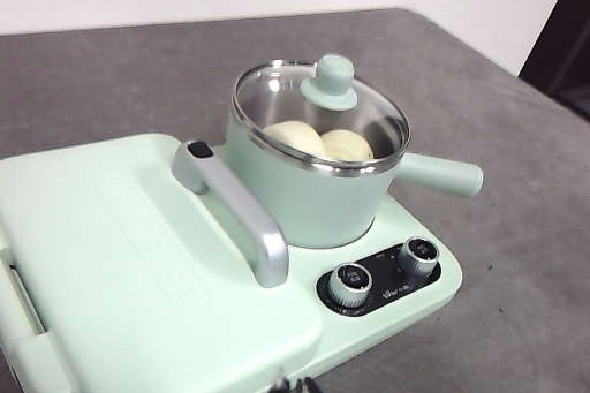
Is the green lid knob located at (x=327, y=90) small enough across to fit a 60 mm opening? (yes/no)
yes

